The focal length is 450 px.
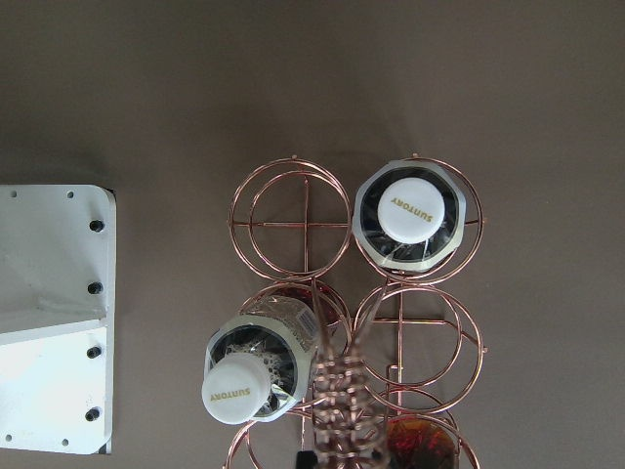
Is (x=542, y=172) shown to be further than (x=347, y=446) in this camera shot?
Yes

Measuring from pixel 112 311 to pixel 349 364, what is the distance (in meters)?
0.292

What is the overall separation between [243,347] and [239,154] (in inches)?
9.42

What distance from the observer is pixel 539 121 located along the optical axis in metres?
0.410

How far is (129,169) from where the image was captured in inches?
17.68

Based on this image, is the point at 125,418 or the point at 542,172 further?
the point at 125,418

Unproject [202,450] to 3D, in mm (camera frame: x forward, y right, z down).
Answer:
(440, -107, 207)

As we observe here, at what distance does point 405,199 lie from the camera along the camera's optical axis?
0.211 m

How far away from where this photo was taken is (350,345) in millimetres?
274

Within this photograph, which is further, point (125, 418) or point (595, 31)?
point (125, 418)

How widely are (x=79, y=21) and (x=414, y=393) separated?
1.608 ft

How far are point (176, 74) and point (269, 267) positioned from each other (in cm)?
20.9

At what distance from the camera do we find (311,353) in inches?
10.71

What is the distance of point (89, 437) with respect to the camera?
1.455 feet

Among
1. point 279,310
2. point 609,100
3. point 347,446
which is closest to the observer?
point 347,446

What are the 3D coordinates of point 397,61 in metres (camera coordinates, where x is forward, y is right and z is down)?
(0.423, 0.079, -0.164)

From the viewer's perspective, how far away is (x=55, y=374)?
446mm

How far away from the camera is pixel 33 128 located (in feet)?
1.508

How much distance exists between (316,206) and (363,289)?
0.090m

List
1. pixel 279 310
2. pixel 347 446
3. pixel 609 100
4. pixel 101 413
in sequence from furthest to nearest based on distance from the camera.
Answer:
1. pixel 101 413
2. pixel 609 100
3. pixel 279 310
4. pixel 347 446

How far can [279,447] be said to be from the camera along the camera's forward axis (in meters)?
0.432

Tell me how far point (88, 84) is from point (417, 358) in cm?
41.8

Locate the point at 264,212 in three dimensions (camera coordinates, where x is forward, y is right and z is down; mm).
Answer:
(435, -47, -24)
